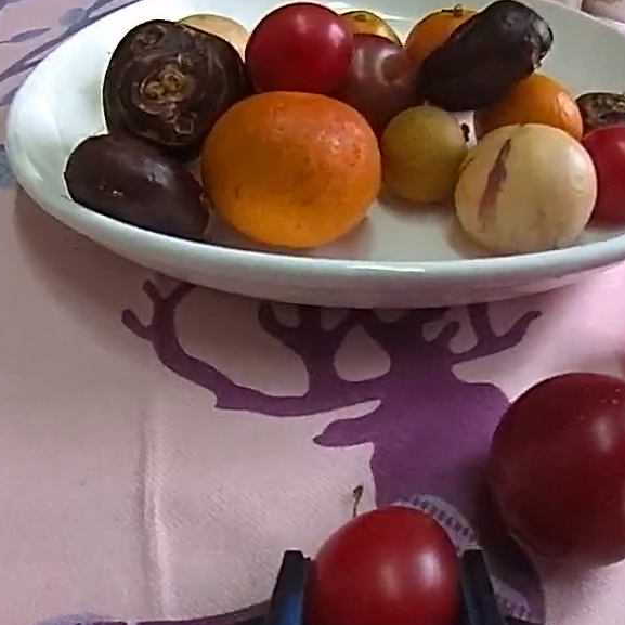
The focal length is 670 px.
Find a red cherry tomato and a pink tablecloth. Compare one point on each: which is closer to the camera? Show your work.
Red cherry tomato: at (382, 590), depth ≈ 10.5 cm
Pink tablecloth: at (12, 477), depth ≈ 14.0 cm
Depths: 10.5 < 14.0
Closer: red cherry tomato
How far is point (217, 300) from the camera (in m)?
0.177
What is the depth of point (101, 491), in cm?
14.0
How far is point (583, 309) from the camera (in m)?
0.184
